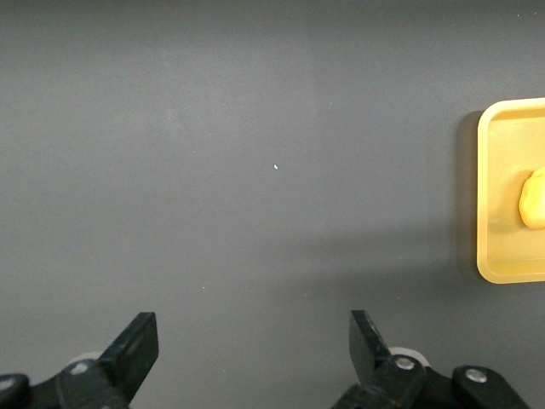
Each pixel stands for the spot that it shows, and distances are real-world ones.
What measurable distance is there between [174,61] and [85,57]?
5.14 inches

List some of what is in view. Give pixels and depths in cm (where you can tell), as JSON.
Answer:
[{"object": "potato", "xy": [535, 199]}, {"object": "tray", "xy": [495, 196], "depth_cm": 49.4}]

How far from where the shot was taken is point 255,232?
509 mm

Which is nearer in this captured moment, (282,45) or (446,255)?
(282,45)

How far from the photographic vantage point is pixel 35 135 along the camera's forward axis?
493 mm

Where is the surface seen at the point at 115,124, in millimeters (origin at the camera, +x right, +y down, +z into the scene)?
(-239, -125, 491)

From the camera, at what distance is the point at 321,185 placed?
499mm

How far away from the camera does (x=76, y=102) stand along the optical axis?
487 mm

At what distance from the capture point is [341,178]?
0.498 meters

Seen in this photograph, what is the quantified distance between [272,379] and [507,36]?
63.1cm

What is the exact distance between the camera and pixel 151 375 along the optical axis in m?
0.541

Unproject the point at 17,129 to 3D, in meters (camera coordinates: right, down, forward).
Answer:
(-0.388, -0.119, 0.493)

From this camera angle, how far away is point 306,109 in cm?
48.6

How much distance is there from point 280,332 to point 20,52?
22.63 inches

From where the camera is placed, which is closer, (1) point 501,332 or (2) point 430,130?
(2) point 430,130

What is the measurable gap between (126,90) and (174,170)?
13.6 cm

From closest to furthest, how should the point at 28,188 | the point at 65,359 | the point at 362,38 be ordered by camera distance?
the point at 362,38
the point at 28,188
the point at 65,359

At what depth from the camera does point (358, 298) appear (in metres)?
0.520
